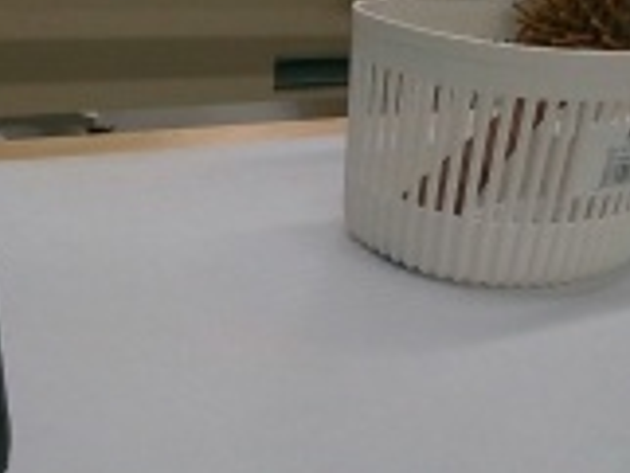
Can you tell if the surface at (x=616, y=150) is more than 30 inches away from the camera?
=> No.
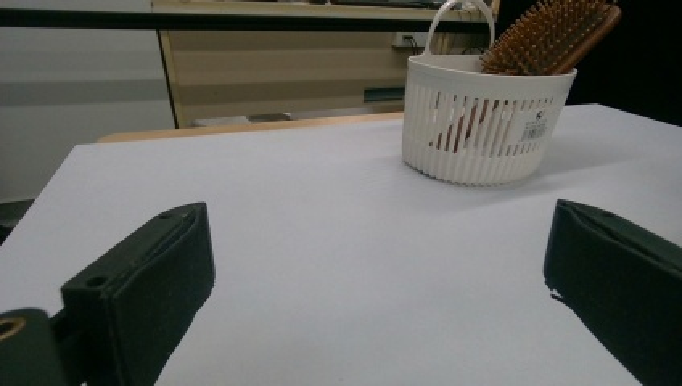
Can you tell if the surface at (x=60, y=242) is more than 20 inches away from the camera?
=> No.
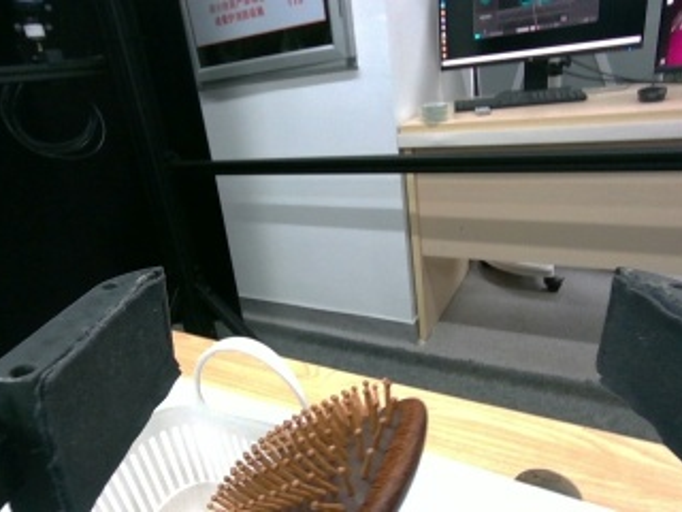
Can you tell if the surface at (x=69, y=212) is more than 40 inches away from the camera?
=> Yes.
